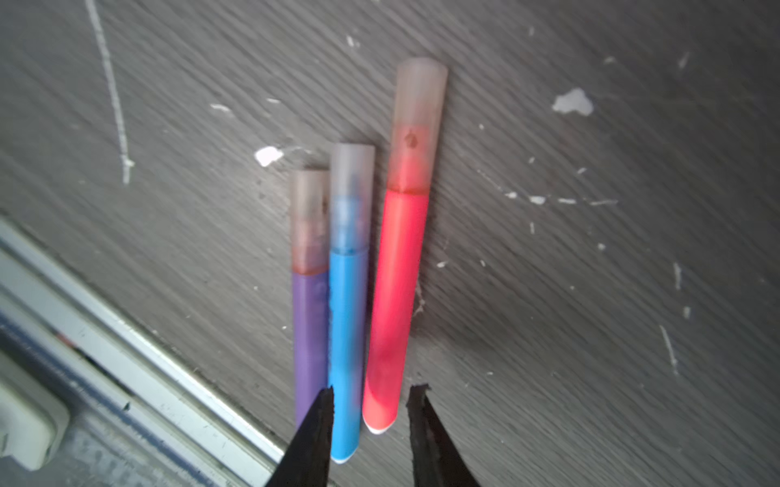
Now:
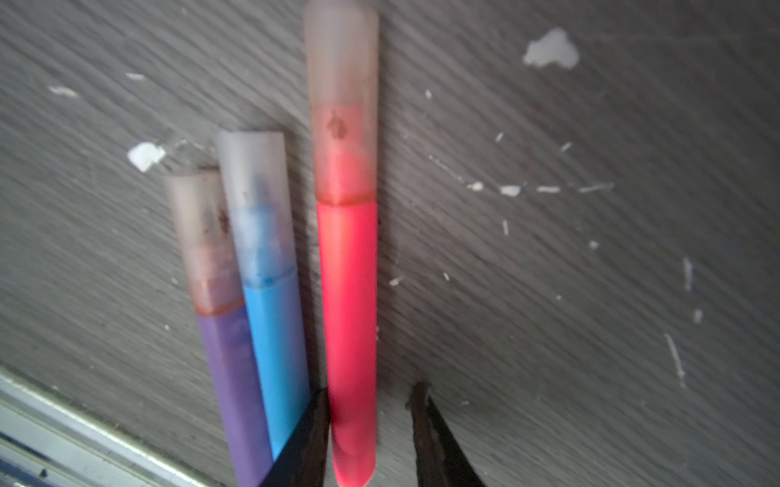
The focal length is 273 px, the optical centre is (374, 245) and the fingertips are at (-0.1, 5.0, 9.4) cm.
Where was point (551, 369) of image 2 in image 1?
[564, 349]
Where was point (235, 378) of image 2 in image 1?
[311, 328]
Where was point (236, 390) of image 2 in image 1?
[310, 338]
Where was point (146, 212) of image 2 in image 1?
[259, 196]
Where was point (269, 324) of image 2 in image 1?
[345, 285]
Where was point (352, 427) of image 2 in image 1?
[384, 376]
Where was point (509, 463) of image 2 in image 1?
[523, 433]
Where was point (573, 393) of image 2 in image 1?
[581, 372]
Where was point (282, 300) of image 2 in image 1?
[357, 269]
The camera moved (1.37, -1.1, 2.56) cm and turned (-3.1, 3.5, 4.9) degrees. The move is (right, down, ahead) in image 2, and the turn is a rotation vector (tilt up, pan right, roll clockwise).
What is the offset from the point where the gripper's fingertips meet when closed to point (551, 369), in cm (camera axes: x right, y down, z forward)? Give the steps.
Match in image 1: (564, 349)
Lens distortion: small
Corrected for the turn = (564, 349) rotated by (3.1, -3.5, -4.9) degrees = (544, 314)
Shift in y = 314 - 369 = -55 px
Pixels from centre = 314 - 245 = 69 px
Depth = (focal length * move down - pixels from centre * move ahead) / shift = (273 * (-1.1) - 69 * 2.56) / (-55) = (-300.3 - 176.64) / (-55) = -476.94 / (-55) = 8.7 cm
Right of the camera ~ 5.7 cm
Down from the camera ~ 3.7 cm
Offset = (right, down, depth) - fingertips = (5.7, 3.7, 8.7) - (-0.1, 5.0, 9.4) = (5.8, -1.3, -0.7) cm
Would the fingertips close on that exact spot? no
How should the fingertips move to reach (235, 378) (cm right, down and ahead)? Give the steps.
Match in image 1: (311, 328)
Lens distortion: small
Corrected for the turn = (311, 328) rotated by (3.1, -3.5, -4.9) degrees = (301, 319)
Shift in x = 301 - 235 = 66 px
Pixels from centre = 301 - 374 = -73 px
Depth = (focal length * move right - pixels from centre * move ahead) / shift = (273 * 1.37 - (-73) * 2.56) / 66 = (374.01 - (-186.88)) / 66 = 560.89 / 66 = 8.5 cm
Right of the camera ~ -4.3 cm
Down from the camera ~ 3.9 cm
Offset = (right, down, depth) - fingertips = (-4.3, 3.9, 8.5) - (-0.1, 5.0, 9.4) = (-4.2, -1.1, -0.9) cm
Would the fingertips close on that exact spot? maybe
